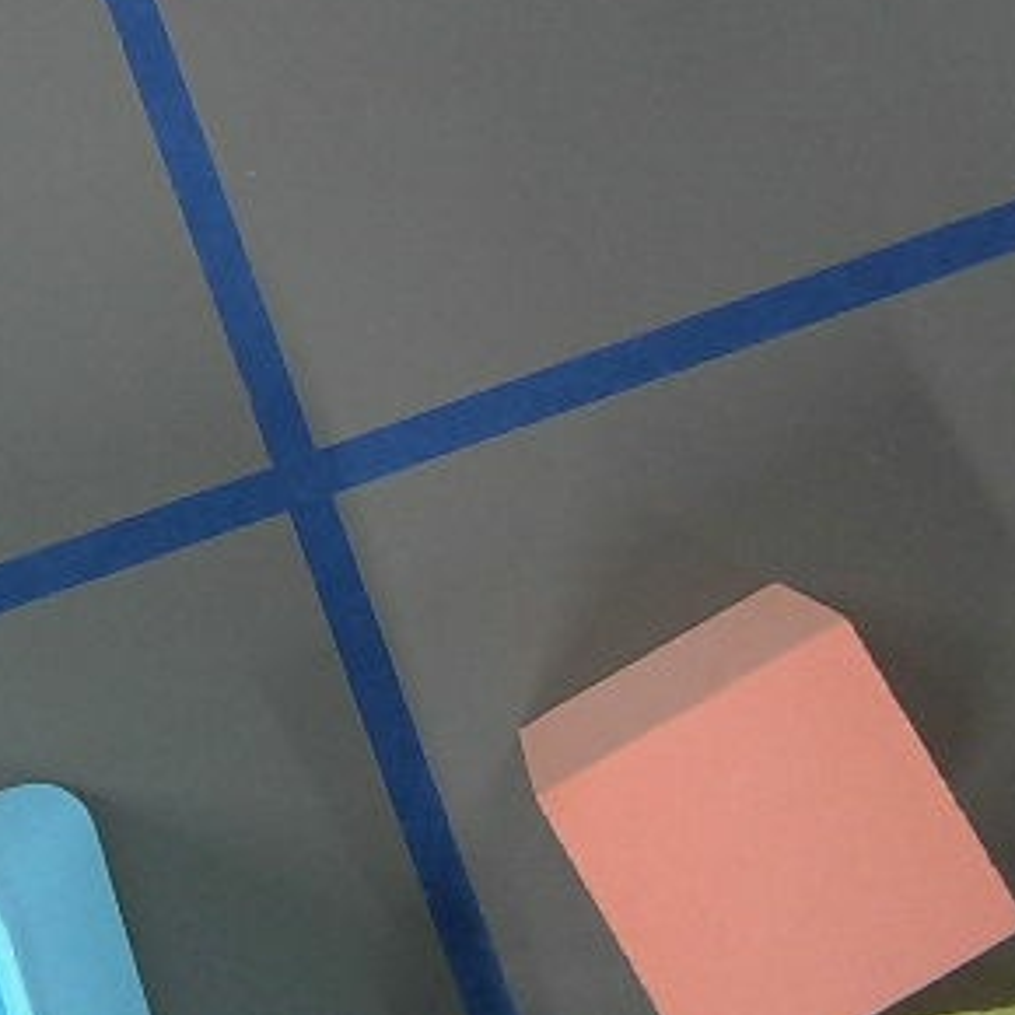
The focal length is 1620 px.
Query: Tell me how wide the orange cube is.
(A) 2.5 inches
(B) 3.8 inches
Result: (A) 2.5 inches
